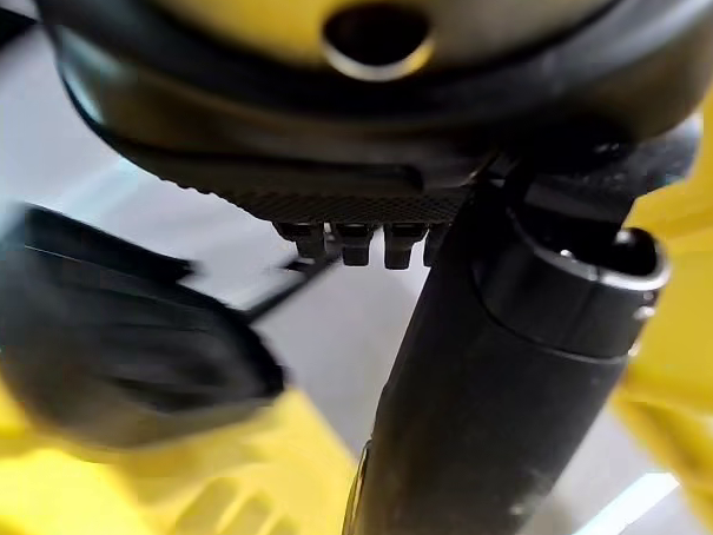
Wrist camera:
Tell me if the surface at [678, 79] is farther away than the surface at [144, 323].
no
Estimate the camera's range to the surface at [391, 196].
6.7 centimetres
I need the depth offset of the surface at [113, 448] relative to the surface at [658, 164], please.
12.8 centimetres
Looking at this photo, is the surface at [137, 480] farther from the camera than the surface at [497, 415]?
yes
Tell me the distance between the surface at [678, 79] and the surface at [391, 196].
4.4 centimetres
